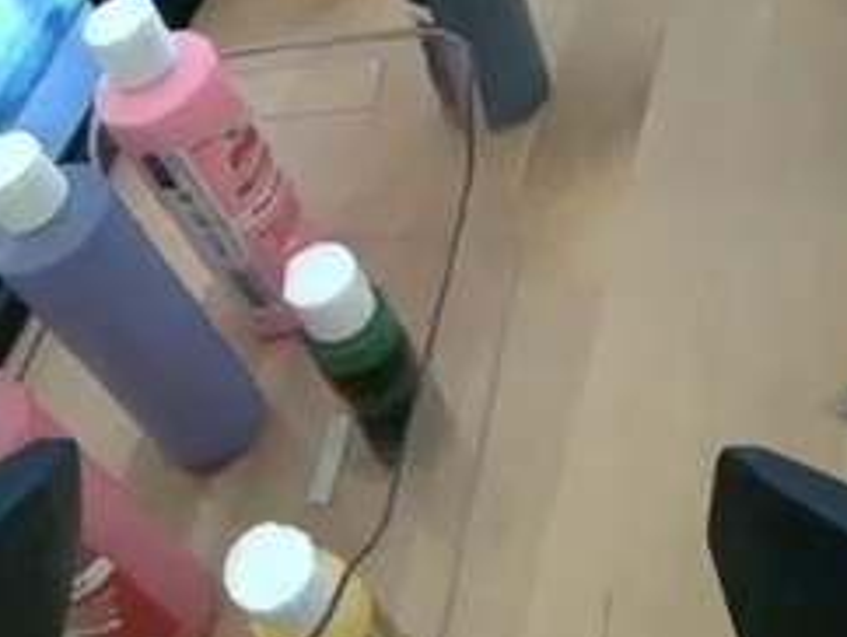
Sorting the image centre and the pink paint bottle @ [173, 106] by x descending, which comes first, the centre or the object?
the centre
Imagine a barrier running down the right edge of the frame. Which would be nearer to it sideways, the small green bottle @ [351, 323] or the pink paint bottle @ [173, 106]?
the small green bottle
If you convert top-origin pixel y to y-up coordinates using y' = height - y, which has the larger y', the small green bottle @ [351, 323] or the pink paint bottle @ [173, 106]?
the pink paint bottle
